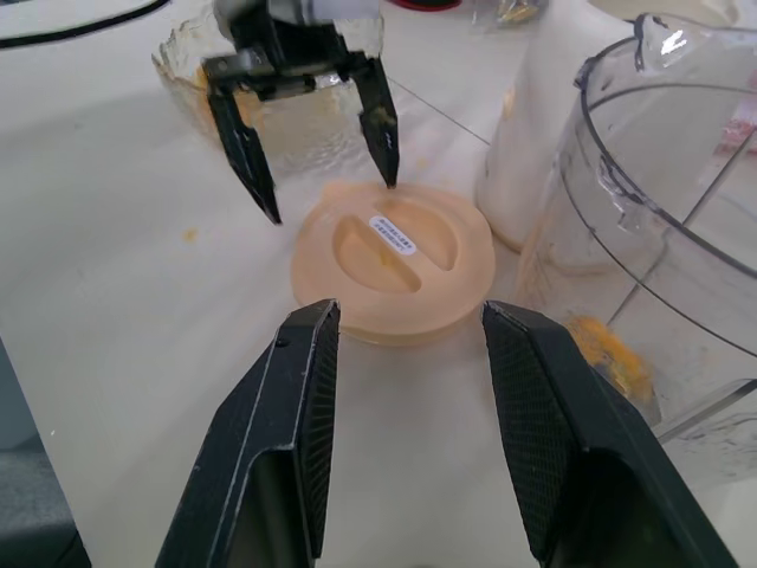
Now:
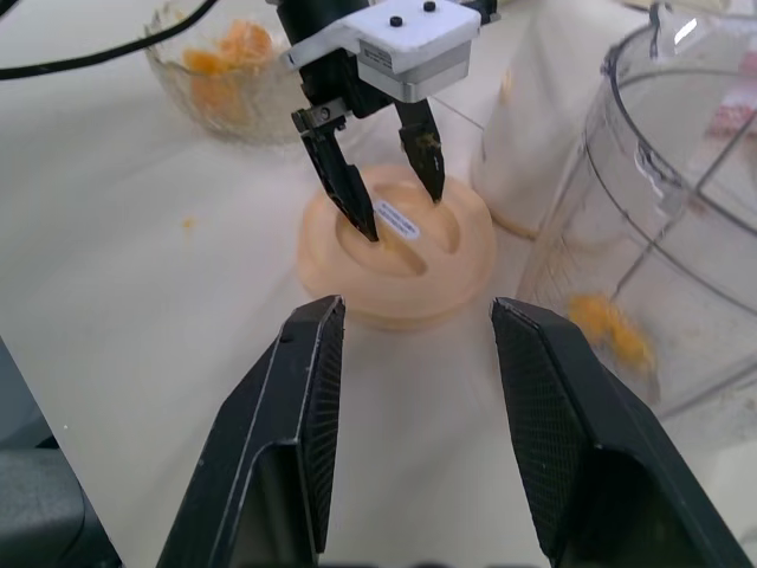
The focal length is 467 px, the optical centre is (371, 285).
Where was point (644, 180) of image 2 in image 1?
[605, 195]
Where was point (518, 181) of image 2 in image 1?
[519, 198]
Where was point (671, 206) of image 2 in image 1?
[630, 223]
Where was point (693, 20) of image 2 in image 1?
[678, 32]
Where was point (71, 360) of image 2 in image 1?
[65, 365]
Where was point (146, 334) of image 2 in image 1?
[138, 342]
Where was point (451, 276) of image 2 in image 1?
[446, 293]
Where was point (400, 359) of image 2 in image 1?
[389, 376]
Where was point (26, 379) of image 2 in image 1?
[21, 382]
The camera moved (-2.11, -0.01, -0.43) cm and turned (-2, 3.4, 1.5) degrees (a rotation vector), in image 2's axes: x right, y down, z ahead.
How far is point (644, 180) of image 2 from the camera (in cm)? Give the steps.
In image 1: (605, 195)
Lens distortion: small
Without the rotation = (605, 195) rotated by (2, -3.4, -1.5) degrees = (570, 175)
Shift in x = 570 − 644 = -74 px
Pixels from centre = 570 − 371 = 199 px
Depth = (focal length × move right − pixels from centre × move ahead) ÷ shift = (467 × (-2.11) − 199 × (-0.43)) ÷ (-74) = (-985.37 − (-85.57)) ÷ (-74) = -899.8 ÷ (-74) = 12.2 cm
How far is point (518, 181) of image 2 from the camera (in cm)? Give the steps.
In image 1: (519, 198)
Lens distortion: small
Without the rotation = (519, 198) rotated by (2, -3.4, -1.5) degrees = (487, 179)
Shift in x = 487 − 518 = -31 px
Pixels from centre = 487 − 371 = 116 px
Depth = (focal length × move right − pixels from centre × move ahead) ÷ shift = (467 × (-2.11) − 116 × (-0.43)) ÷ (-31) = (-985.37 − (-49.88)) ÷ (-31) = -935.49 ÷ (-31) = 30.2 cm
